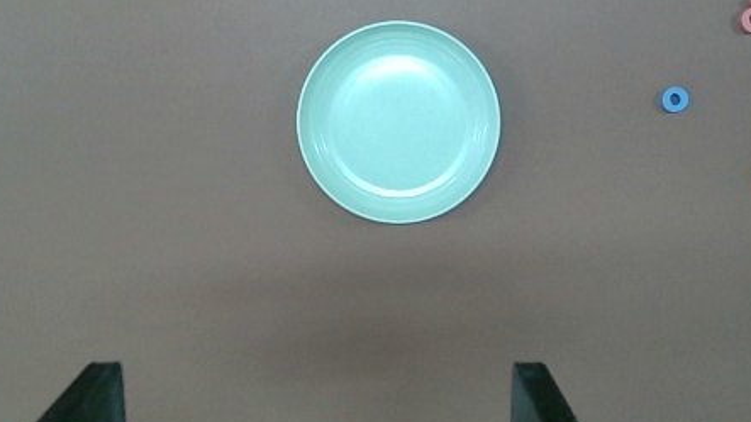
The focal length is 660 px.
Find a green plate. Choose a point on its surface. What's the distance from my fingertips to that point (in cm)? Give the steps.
Where the fingertips would meet: at (320, 376), depth ≈ 16.4 cm
Green plate: at (399, 104), depth ≈ 65.6 cm
Ahead = object depth - fingertip depth = 65.6 - 16.4 = 49.2 cm
Right of the fingertips ≈ 4.8 cm
Down from the fingertips ≈ -8.6 cm
Distance = sqrt(ahead^2 + right^2 + down^2) = sqrt(49.2^2 + 4.8^2 + (-8.6)^2) = 50.2 cm
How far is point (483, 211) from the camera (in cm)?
66.4
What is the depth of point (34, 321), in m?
0.702
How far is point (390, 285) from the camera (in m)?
0.674
